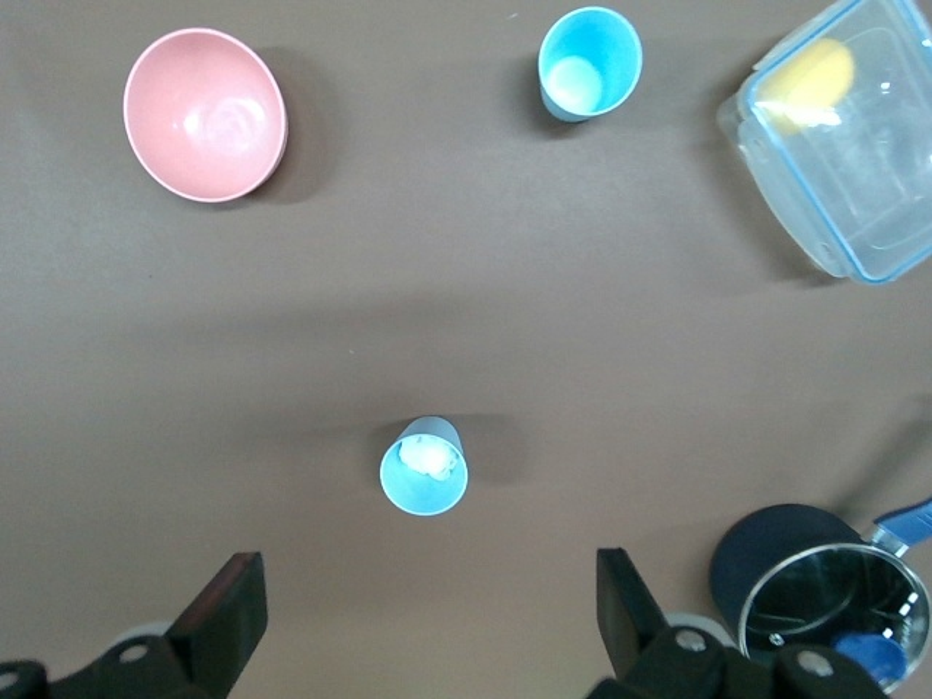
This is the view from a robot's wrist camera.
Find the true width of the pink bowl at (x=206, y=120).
13 centimeters

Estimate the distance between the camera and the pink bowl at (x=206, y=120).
50 centimeters

